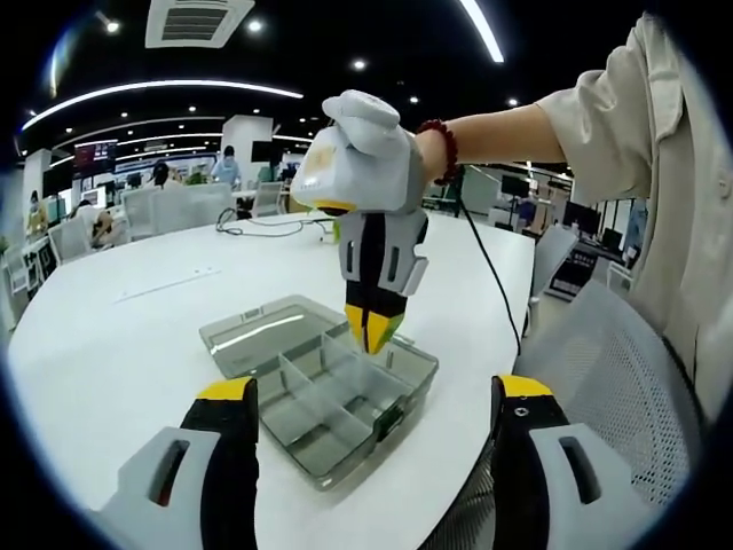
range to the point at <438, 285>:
518 millimetres.
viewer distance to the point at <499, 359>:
292 millimetres.
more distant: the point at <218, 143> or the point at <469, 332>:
The point at <218, 143>.
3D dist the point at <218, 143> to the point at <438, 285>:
6500 millimetres.
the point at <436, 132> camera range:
173 millimetres.
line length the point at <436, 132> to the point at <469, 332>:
296 millimetres.
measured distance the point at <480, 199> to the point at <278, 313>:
5633 millimetres.
